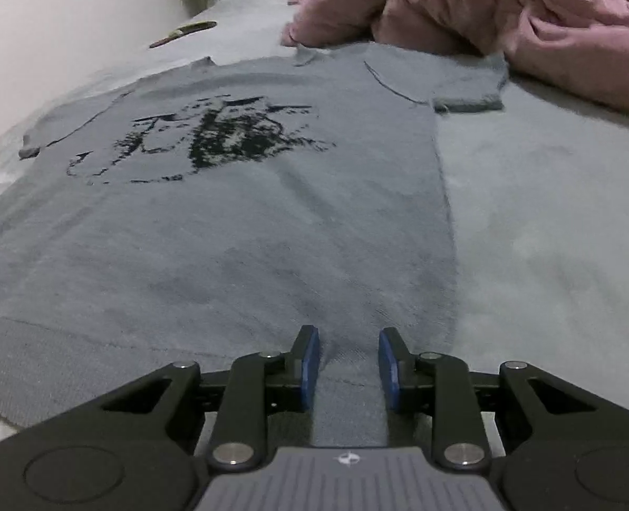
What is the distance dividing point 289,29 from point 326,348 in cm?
62.8

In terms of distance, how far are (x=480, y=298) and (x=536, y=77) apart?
0.349m

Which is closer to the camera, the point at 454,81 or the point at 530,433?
the point at 530,433

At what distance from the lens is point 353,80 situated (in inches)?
16.08

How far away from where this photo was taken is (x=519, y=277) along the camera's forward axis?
182mm

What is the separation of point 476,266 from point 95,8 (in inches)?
80.61

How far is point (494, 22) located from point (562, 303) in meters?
0.396

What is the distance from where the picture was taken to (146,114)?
1.439 ft

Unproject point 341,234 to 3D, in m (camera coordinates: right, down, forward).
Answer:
(0.015, -0.011, 0.216)

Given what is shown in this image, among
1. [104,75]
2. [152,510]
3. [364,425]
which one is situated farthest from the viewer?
[104,75]

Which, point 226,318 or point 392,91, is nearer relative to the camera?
point 226,318

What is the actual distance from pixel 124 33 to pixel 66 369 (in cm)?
210.8

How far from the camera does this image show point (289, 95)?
39.6 cm

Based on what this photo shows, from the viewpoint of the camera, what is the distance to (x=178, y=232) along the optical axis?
0.246 m

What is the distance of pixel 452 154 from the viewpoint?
10.69 inches

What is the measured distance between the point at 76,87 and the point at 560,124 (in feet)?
2.722

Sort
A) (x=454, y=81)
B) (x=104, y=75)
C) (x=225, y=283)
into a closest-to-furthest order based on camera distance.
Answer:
(x=225, y=283) → (x=454, y=81) → (x=104, y=75)

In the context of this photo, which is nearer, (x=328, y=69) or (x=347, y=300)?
(x=347, y=300)

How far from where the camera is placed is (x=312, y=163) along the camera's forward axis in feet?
0.921

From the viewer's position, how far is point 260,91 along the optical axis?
0.419 metres

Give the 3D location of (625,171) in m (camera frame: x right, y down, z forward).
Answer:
(0.247, -0.066, 0.235)

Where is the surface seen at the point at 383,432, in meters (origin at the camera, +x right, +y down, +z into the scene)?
(0.024, 0.063, 0.128)

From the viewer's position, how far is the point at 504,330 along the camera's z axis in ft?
0.528
